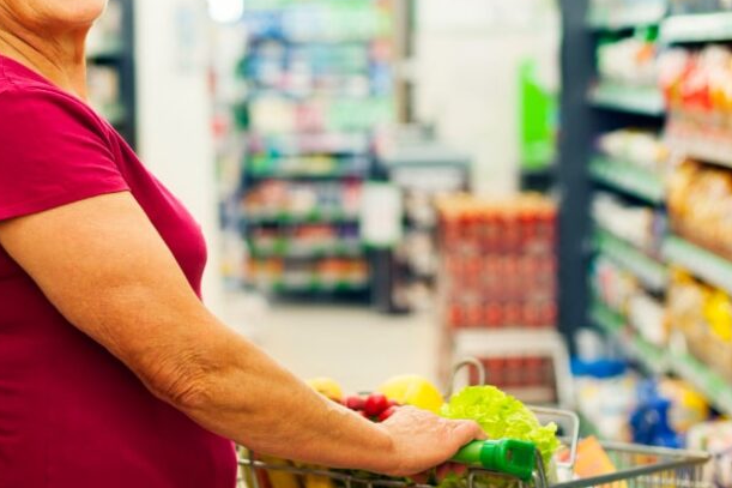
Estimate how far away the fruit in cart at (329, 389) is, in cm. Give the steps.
Opposite edges: (308, 380), (343, 404)
Actual size ≈ 6.7 cm
Apparent size = √((343 - 308)² + (404 - 380)²) = 42 px
Focal length ≈ 1200 px
Distance = focal length · actual size / apparent size = 1200 · 6.7 / 42 = 191.4 cm
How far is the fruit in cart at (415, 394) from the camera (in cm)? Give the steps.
Opposite edges: (379, 387), (444, 402)
Actual size ≈ 10.9 cm
Apparent size = √((444 - 379)² + (402 - 387)²) = 67 px
Distance = focal length · actual size / apparent size = 1200 · 10.9 / 67 = 195.2 cm
